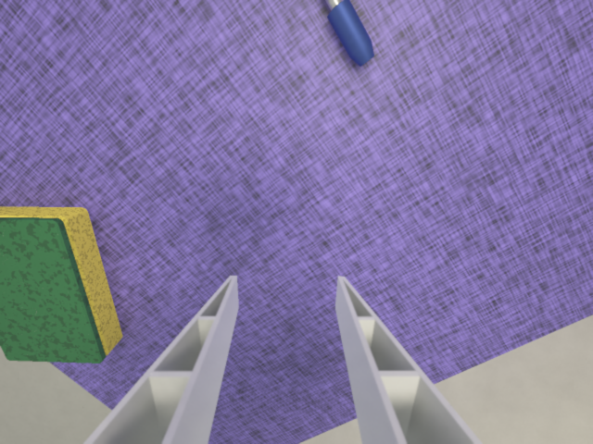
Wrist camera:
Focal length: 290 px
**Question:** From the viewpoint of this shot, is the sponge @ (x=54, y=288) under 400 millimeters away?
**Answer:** yes

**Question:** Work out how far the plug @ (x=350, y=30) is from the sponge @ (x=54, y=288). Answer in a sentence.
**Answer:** The 3D distance between the plug @ (x=350, y=30) and the sponge @ (x=54, y=288) comes to 234 millimeters.

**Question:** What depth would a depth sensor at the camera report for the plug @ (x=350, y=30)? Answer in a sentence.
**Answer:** The range from the camera to the plug @ (x=350, y=30) is 142 millimeters.

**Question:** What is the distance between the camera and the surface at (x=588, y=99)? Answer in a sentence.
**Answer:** From the lens, the surface at (x=588, y=99) is about 159 millimeters away.

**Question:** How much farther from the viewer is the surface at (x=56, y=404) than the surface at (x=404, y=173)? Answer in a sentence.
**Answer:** The surface at (x=56, y=404) is farther from the camera than the surface at (x=404, y=173) by 1351 millimeters.

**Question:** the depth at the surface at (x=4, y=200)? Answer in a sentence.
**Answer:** The distance from the camera to the surface at (x=4, y=200) is 196 millimeters.

